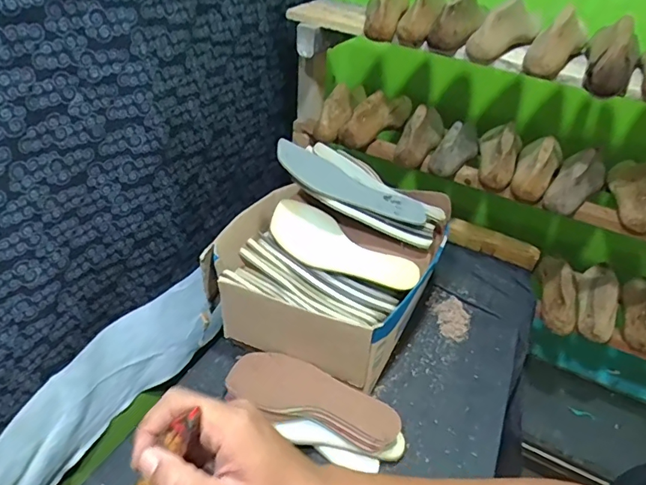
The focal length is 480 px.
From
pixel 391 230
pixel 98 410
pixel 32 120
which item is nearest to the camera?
pixel 32 120

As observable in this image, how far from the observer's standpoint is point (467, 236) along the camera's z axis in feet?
3.534

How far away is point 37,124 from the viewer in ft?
1.957

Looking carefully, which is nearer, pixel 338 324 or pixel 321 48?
pixel 338 324

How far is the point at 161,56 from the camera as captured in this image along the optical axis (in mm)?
715

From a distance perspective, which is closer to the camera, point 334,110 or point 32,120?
point 32,120

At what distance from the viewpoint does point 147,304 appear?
2.993ft

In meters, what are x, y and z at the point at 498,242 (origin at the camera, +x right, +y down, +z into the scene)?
(0.385, 0.001, 1.047)

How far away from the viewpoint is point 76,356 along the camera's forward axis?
31.78 inches

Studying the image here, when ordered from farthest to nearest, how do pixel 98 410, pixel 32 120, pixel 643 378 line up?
pixel 643 378 → pixel 98 410 → pixel 32 120

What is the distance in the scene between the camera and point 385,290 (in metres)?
0.754

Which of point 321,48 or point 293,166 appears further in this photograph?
point 321,48

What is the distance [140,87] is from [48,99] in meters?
0.136

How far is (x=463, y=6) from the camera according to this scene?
795mm

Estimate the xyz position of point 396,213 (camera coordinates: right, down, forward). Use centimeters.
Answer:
(11.3, -4.5, 73.1)

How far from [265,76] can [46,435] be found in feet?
2.501

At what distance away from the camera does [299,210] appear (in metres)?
0.736

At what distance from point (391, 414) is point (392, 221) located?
0.278m

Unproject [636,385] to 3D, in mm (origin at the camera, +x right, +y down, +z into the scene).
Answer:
(718, 328, 1094)

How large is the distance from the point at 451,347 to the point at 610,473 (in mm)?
442

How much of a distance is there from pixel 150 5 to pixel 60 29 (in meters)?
0.138

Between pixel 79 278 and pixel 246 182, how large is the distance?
1.386ft

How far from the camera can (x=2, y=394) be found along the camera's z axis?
67.2 centimetres
